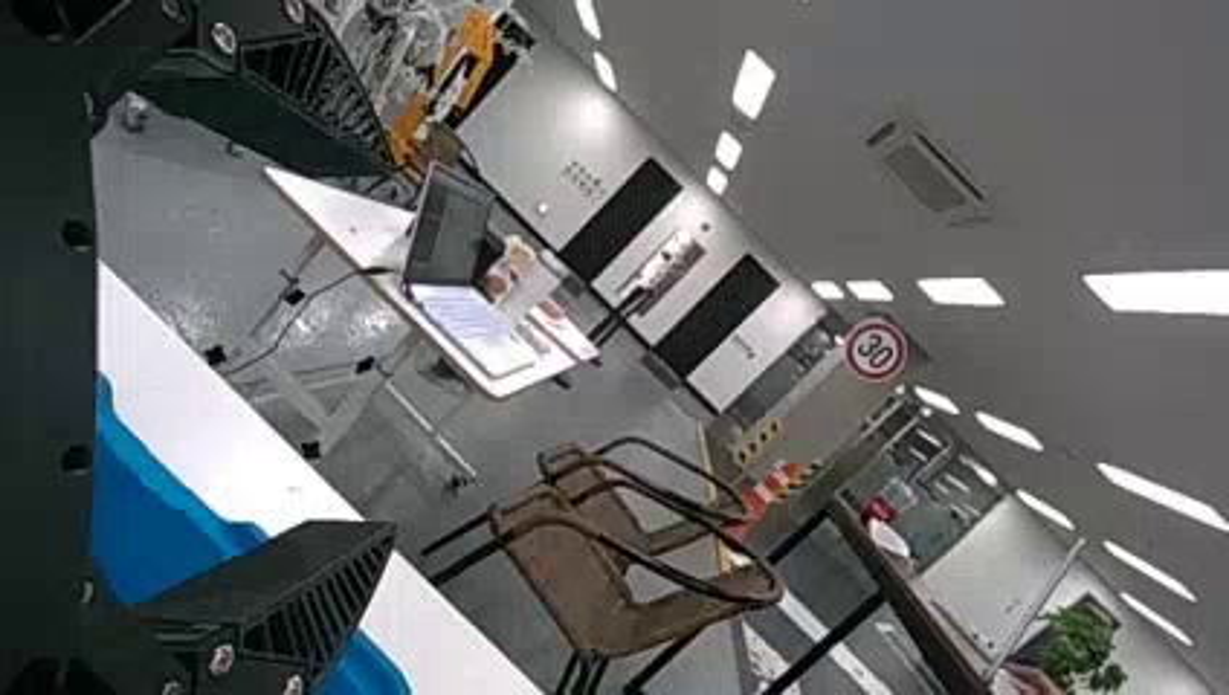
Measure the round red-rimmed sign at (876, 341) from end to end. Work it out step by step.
Real size ≈ 46.0 cm
Opposite edges: (876, 319), (876, 380)
Apparent size = 380 − 319 = 61 px
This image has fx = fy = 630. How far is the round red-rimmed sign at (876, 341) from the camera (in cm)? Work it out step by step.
Distance from the camera = focal length × real size / apparent size = 630 × 46.0 / 61 = 475.1 cm
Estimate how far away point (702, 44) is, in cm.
520.3
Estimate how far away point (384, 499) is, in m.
1.903
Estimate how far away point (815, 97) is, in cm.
441.3
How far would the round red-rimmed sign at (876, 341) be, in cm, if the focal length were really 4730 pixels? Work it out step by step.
Distance from the camera = focal length × real size / apparent size = 4730 × 46.0 / 61 = 3566.9 cm
